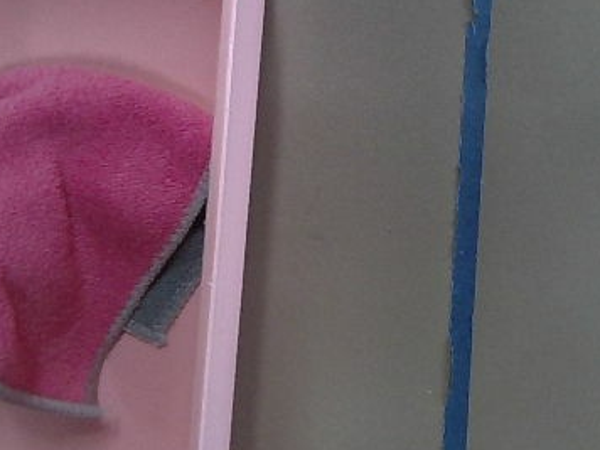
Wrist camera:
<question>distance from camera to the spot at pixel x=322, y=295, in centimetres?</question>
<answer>33.2 centimeters.</answer>
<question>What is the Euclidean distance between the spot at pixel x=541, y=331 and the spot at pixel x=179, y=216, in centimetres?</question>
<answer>15.8 centimeters.</answer>
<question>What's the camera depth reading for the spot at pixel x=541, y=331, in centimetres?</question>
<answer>32.3 centimeters.</answer>
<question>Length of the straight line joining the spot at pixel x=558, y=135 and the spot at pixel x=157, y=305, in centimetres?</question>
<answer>18.4 centimeters.</answer>
